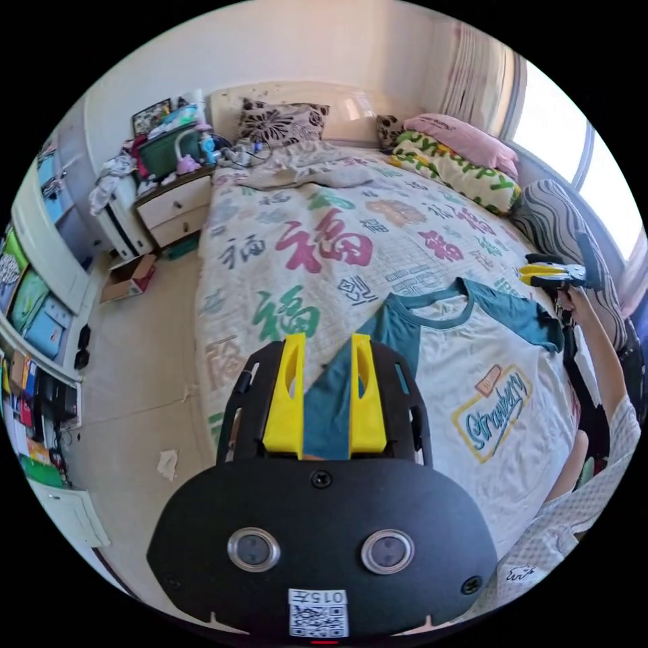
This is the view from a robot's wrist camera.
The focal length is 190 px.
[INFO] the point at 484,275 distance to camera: 42.1 centimetres
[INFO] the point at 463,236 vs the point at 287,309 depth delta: 18.3 centimetres
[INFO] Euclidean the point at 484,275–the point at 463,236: 19.4 centimetres
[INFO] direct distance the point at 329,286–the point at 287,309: 9.2 centimetres
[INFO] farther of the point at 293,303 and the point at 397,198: the point at 397,198
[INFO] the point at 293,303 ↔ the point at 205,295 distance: 21.3 centimetres
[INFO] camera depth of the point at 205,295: 36.5 centimetres
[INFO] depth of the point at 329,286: 35.7 centimetres
